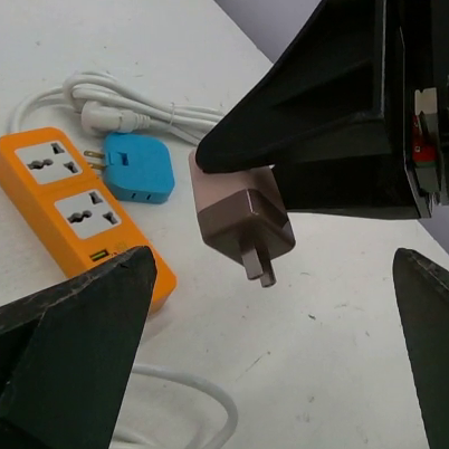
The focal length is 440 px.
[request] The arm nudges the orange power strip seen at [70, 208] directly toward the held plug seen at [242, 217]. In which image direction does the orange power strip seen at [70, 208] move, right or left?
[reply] Right
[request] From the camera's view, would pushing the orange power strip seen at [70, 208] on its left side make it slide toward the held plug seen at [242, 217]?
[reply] Yes
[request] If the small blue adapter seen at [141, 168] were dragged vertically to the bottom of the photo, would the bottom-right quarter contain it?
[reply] No
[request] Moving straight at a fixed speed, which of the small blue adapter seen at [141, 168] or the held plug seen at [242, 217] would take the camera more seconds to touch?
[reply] The small blue adapter
